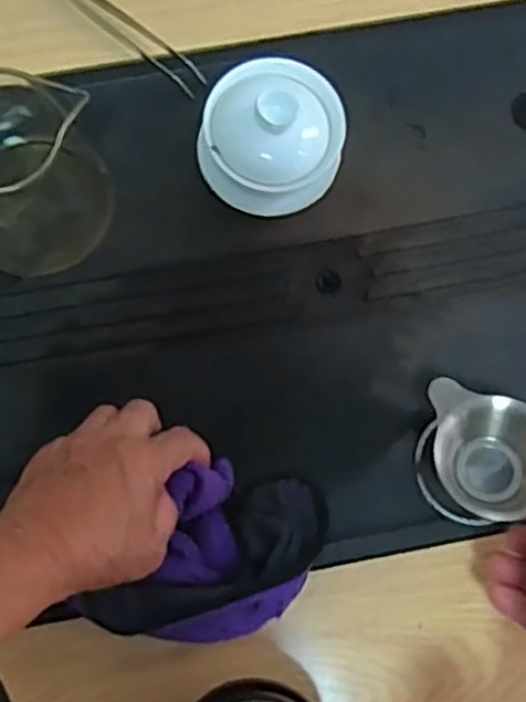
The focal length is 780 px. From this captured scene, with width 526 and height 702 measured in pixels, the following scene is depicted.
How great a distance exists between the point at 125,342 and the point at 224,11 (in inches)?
10.21

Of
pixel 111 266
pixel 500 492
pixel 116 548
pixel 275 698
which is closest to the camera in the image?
pixel 116 548

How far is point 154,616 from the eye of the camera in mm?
438

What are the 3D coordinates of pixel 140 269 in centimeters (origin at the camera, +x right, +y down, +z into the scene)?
(-8.5, -5.7, 54.2)

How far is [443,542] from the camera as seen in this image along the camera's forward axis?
0.495 meters

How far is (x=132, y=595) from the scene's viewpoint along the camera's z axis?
0.441 meters

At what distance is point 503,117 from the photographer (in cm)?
57.2

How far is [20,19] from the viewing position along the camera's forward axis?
57.6cm

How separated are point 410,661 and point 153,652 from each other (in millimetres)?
157

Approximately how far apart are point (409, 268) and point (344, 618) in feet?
0.781

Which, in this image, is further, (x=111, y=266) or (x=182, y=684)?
(x=111, y=266)

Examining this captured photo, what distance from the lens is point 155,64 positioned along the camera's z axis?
1.825 ft

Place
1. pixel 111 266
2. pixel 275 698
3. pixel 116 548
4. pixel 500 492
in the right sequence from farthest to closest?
pixel 111 266 → pixel 500 492 → pixel 275 698 → pixel 116 548

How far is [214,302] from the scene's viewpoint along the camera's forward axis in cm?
54.2

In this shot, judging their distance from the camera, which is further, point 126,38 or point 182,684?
point 126,38

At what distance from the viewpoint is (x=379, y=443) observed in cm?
51.4

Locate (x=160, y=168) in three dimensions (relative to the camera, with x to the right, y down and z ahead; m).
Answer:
(-0.071, -0.127, 0.539)

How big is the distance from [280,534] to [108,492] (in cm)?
12.4

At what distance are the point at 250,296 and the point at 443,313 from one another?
0.442 feet

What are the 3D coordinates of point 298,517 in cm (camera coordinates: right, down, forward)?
(2.2, 10.3, 48.6)

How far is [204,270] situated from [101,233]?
0.251 feet

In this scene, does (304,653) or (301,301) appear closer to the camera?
(304,653)

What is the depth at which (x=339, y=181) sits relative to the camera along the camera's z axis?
0.554m
